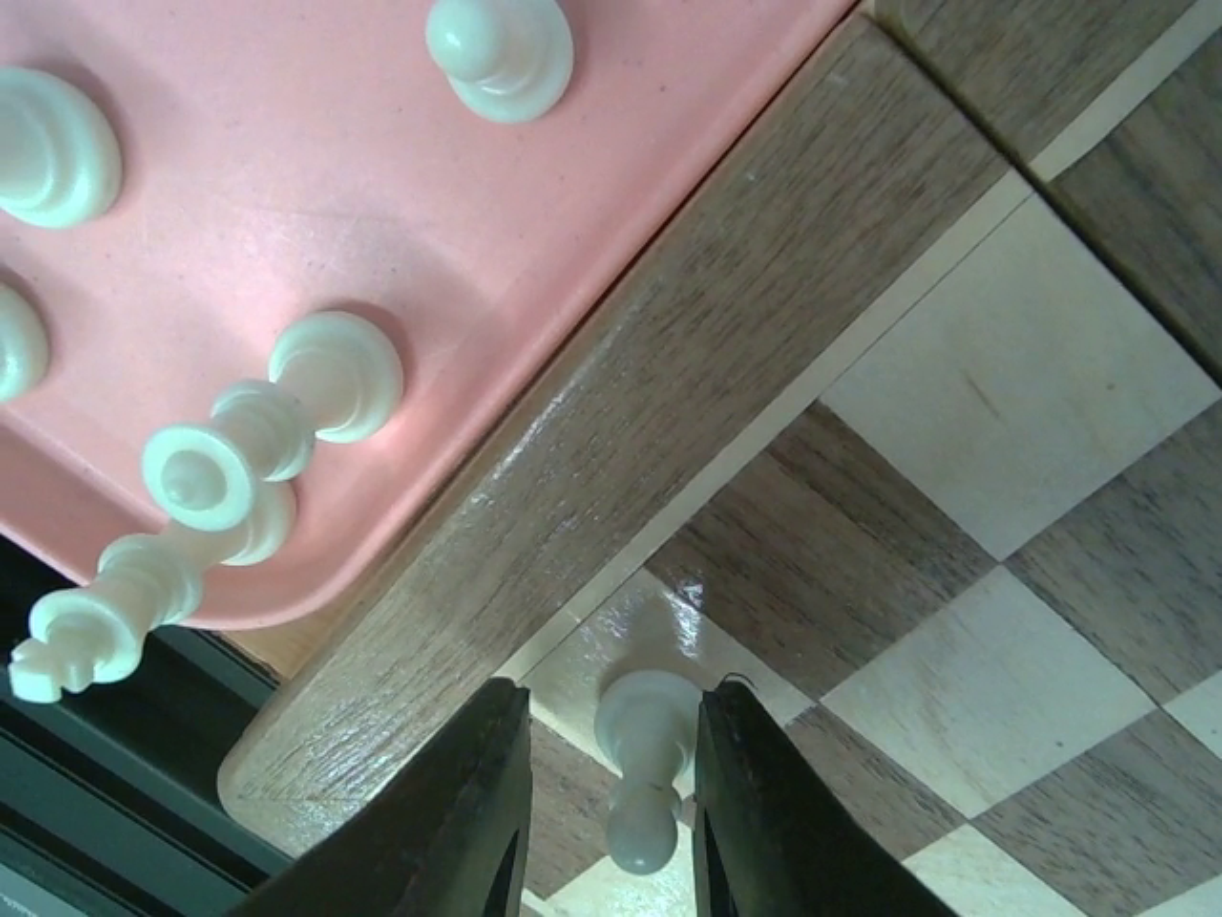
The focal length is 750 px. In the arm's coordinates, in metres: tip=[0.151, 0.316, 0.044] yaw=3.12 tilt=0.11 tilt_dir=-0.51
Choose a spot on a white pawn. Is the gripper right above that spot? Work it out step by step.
White pawn: at (646, 717)
Going straight down, the gripper lands at: (620, 722)
Offset right in the picture ≈ 0.003 m
Offset up in the picture ≈ 0.000 m
Picture right, in the arm's axes = (cos(yaw), sin(yaw)) = (cos(3.12), sin(3.12)) = (-1.000, 0.022)
Picture up, in the arm's axes = (-sin(yaw), cos(yaw)) = (-0.022, -1.000)
Move = offset right × picture right + offset up × picture up = 0.003 × (-1.000, 0.022) + 0.000 × (-0.022, -1.000) = (-0.003, 0.000) m
Goal = tip + move = (0.151, 0.316) + (-0.003, 0.000) = (0.148, 0.316) m
Distance to move = √((-0.003)² + 0.000²) = 0.003 m
Lined up (within 0.02 m)? 0.003 < 0.02, so yes
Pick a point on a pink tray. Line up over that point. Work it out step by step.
Pink tray: at (312, 170)
Going straight down, the gripper lands at: (620, 722)
Offset right in the picture ≈ -0.045 m
Offset up in the picture ≈ 0.065 m
Picture right, in the arm's axes = (cos(yaw), sin(yaw)) = (cos(3.12), sin(3.12)) = (-1.000, 0.022)
Picture up, in the arm's axes = (-sin(yaw), cos(yaw)) = (-0.022, -1.000)
Move = offset right × picture right + offset up × picture up = -0.045 × (-1.000, 0.022) + 0.065 × (-0.022, -1.000) = (0.044, -0.066) m
Goal = tip + move = (0.151, 0.316) + (0.044, -0.066) = (0.195, 0.250) m
Distance to move = √(0.044² + (-0.066)²) = 0.079 m
Lined up before moving (within 0.02 m)? 0.079 ≥ 0.02, so no
